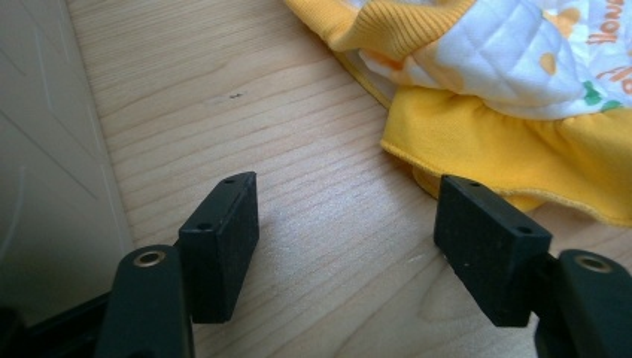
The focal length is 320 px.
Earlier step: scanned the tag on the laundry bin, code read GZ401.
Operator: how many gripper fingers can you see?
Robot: There are two gripper fingers in view.
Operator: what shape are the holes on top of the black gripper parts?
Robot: round
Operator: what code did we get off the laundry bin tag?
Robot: GZ401
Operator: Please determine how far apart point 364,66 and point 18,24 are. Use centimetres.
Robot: About 11.3 cm.
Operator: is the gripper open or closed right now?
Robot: open
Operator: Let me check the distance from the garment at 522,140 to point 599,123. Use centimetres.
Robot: About 2.0 cm.
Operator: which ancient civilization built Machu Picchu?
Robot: the Inca
